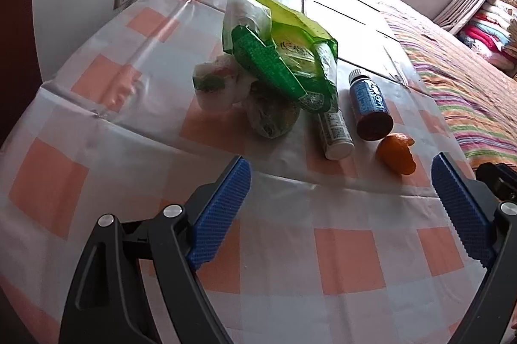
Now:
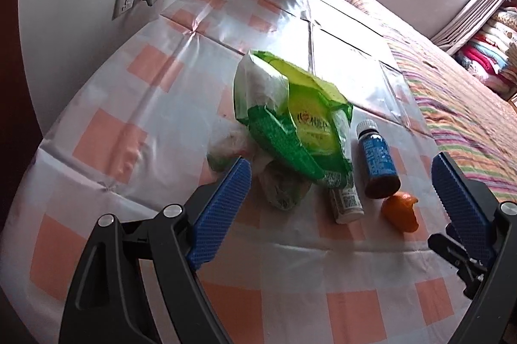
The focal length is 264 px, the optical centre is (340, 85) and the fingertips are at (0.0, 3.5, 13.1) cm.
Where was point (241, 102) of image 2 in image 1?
[227, 36]
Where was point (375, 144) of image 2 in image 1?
[366, 86]
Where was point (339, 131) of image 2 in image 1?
[322, 59]
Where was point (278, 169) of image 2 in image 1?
[261, 91]
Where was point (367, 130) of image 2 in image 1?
[359, 76]
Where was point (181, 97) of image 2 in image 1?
[176, 47]
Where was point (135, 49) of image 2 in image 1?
[135, 11]
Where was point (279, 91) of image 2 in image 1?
[261, 17]
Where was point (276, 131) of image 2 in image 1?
[255, 45]
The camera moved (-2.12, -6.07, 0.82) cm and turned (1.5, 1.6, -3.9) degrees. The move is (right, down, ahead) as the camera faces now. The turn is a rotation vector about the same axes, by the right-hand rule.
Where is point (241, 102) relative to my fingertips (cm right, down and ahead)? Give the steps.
Match in image 1: (227, 36)
Lens distortion: too large to triangulate
Depth ≈ 19.8 cm
Right of the camera ≈ -7.9 cm
Down from the camera ≈ 1.3 cm
From the fingertips = (right, down, depth) − fingertips = (-7.9, 1.3, 19.8) − (0.0, 3.5, 13.1) = (-7.9, -2.2, 6.7) cm
Between the fingers? no
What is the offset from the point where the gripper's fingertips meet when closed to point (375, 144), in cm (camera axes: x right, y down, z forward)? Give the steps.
Match in image 1: (366, 86)
Lens distortion: small
Corrected for the turn = (366, 86) rotated by (-1.5, -1.6, 3.9) degrees = (358, 94)
Parallax in y = 94 − 144 = -50 px
Pixels from centre = 94 − 85 = 9 px
Depth = (focal length × move down − pixels from centre × move ahead) ÷ parallax = (264 × (-6.07) − 9 × 0.82) ÷ (-50) = (-1602.48 − 7.38) ÷ (-50) = -1609.86 ÷ (-50) = 32.2 cm
Right of the camera ≈ 4.4 cm
Down from the camera ≈ 7.3 cm
From the fingertips = (right, down, depth) − fingertips = (4.4, 7.3, 32.2) − (0.0, 3.5, 13.1) = (4.4, 3.8, 19.1) cm
Between the fingers? no
